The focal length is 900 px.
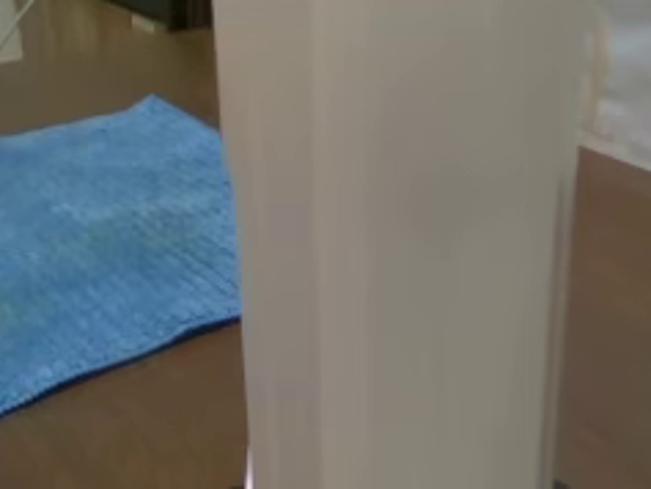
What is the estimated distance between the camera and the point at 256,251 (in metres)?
0.065

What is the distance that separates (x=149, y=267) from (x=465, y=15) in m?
0.407

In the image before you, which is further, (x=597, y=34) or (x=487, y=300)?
(x=597, y=34)

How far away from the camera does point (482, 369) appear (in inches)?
2.36

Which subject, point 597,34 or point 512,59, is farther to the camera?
point 597,34

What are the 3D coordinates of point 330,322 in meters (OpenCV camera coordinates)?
(0.000, 0.005, 0.058)

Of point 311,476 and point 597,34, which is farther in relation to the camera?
point 597,34

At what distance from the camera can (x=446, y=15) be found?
52 mm

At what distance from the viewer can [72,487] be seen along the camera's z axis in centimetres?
31.7

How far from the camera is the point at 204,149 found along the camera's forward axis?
22.85 inches

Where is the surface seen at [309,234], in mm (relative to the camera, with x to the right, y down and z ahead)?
(-1, -1, 57)

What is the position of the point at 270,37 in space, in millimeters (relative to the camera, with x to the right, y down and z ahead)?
(-3, -13, 57)

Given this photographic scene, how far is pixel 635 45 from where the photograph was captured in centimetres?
52.6

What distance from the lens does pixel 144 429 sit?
0.343 meters

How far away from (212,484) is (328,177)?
27.6cm

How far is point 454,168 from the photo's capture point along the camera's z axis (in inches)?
2.18

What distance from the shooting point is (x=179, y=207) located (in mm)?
507

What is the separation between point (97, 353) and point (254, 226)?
334 mm

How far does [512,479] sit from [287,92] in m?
0.031

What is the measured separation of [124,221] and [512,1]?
0.459 m

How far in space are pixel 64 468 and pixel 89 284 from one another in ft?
0.418
